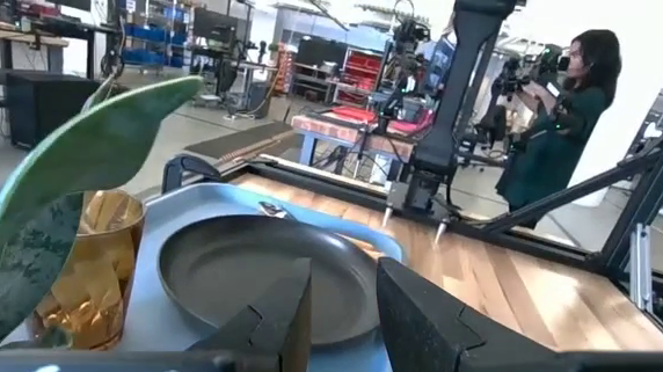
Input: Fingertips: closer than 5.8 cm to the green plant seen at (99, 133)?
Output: No
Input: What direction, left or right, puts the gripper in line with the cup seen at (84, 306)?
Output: It's left for the cup seen at (84, 306).
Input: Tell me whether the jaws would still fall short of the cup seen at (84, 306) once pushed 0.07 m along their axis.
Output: Yes
